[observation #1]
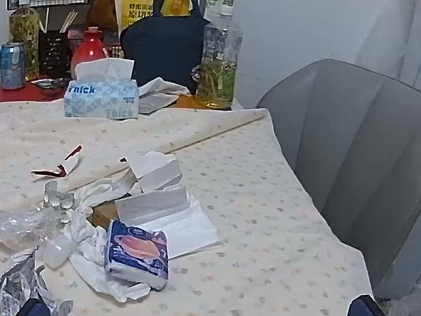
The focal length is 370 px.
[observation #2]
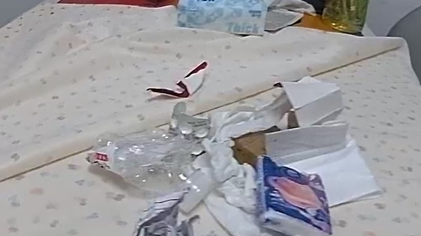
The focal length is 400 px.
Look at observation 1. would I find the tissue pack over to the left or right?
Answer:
left
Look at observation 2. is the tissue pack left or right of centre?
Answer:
right
